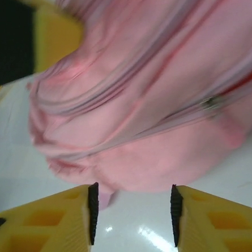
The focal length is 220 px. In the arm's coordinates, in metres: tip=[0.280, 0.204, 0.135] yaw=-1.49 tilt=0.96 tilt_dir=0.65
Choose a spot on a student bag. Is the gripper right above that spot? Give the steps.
Student bag: at (150, 93)
Going straight down, the gripper lands at: (222, 189)
Error right in the picture: about -0.006 m
Error up in the picture: about 0.057 m
Picture right, in the arm's axes = (cos(yaw), sin(yaw)) = (cos(-1.49), sin(-1.49)) = (0.081, -0.997)
Picture up, in the arm's axes = (-sin(yaw), cos(yaw)) = (0.997, 0.081)
Move = error right * picture right + error up * picture up = -0.006 * (0.081, -0.997) + 0.057 * (0.997, 0.081) = (0.056, 0.011) m
Goal = tip + move = (0.280, 0.204) + (0.056, 0.011) = (0.336, 0.215) m
Length of the move = sqrt(0.056^2 + 0.011^2) = 0.057 m
Lined up (within 0.02 m)? 0.057 >= 0.02, so no
